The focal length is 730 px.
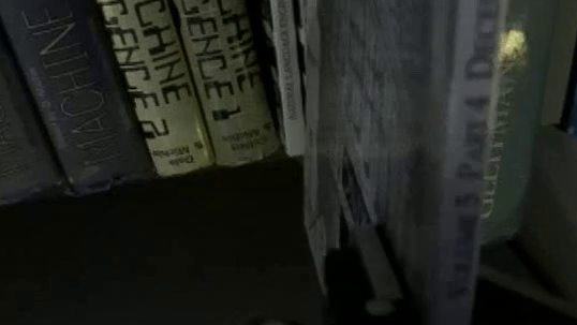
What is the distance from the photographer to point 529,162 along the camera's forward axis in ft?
0.957

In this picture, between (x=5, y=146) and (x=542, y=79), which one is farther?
(x=5, y=146)

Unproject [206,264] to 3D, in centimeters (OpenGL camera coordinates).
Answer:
(-5.0, -6.2, -44.3)

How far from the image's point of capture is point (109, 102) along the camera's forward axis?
0.315m

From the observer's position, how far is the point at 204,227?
1.558ft

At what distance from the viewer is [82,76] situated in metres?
0.305

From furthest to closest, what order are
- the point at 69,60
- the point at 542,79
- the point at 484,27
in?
the point at 69,60 > the point at 542,79 > the point at 484,27

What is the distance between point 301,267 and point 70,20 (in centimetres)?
20.9

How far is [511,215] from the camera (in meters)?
0.304

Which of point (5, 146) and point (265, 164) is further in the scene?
point (265, 164)

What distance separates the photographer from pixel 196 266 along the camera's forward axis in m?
0.441

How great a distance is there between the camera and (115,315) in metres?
0.409

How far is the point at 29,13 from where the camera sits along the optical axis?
0.940ft

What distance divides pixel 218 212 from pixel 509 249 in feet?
0.608

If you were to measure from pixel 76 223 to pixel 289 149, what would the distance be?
0.695ft

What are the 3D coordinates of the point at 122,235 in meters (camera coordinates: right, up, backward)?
(-0.108, -0.048, -0.474)

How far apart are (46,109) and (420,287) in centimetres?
22.9

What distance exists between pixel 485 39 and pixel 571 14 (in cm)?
21.4

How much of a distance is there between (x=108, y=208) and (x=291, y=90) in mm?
229

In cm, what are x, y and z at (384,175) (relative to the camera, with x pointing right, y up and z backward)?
(1.8, -0.3, -14.2)

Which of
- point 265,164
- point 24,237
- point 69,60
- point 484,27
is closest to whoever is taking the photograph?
point 484,27

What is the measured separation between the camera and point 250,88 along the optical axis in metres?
0.323

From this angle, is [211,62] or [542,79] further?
[211,62]
